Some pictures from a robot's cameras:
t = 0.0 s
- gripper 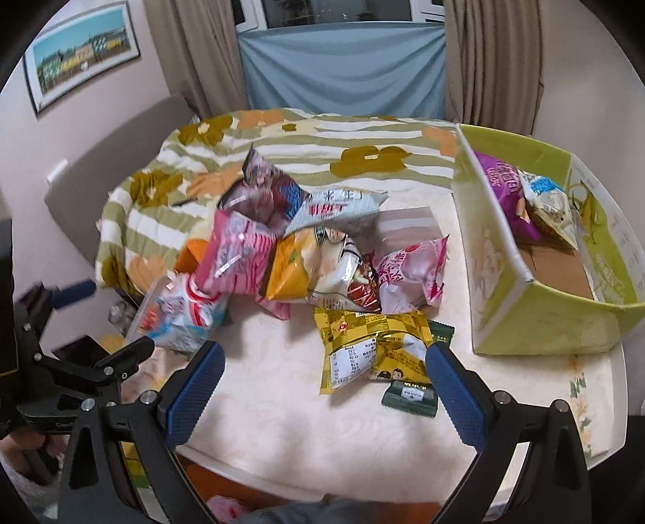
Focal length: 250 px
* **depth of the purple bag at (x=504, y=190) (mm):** 236
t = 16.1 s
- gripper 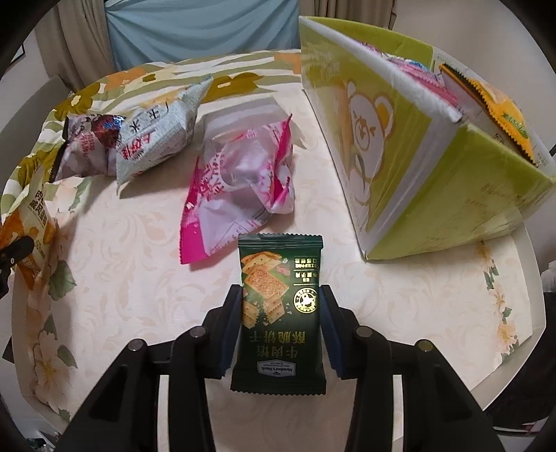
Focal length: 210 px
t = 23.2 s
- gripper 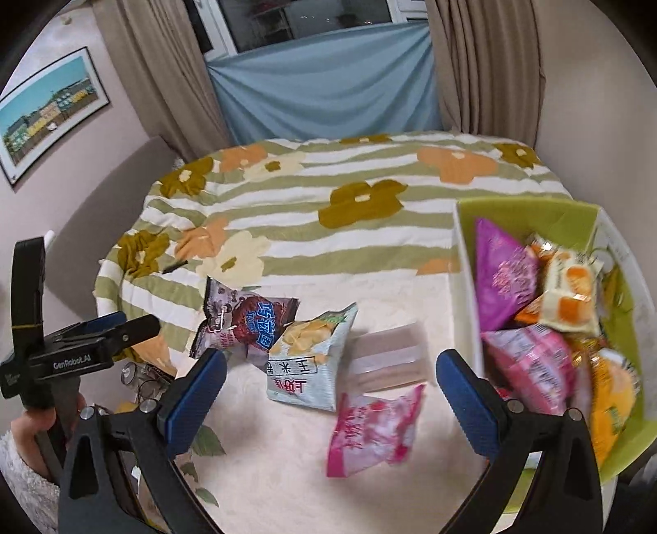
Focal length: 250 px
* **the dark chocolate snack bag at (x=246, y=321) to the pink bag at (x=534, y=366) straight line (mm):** 303
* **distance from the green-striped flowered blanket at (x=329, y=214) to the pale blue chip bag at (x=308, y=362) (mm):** 572
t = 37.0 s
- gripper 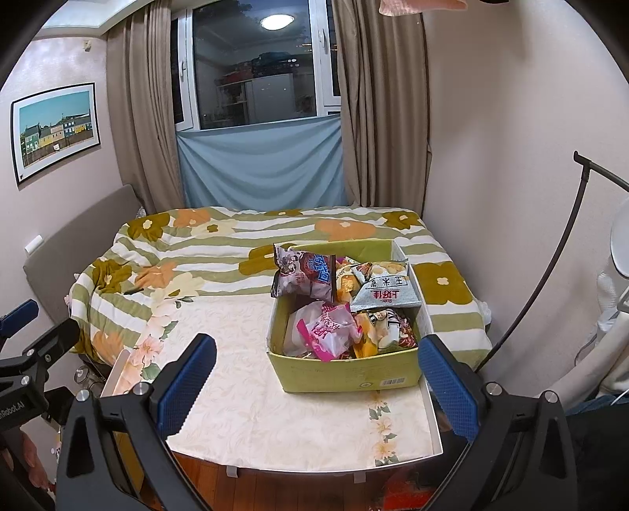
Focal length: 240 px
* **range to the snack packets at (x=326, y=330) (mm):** 335
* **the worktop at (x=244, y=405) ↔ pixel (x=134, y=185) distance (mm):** 1865
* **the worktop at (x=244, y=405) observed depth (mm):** 364
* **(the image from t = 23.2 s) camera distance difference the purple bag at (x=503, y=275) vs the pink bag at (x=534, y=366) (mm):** 76
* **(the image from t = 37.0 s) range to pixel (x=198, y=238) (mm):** 1241
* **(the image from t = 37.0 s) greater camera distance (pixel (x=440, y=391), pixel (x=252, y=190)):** pixel (x=252, y=190)
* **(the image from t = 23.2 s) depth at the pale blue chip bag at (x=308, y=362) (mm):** 242
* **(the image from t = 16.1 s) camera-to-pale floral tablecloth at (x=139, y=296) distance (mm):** 129
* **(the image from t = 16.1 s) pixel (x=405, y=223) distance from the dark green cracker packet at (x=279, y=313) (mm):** 80
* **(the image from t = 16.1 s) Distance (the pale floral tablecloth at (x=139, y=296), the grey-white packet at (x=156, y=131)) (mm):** 130
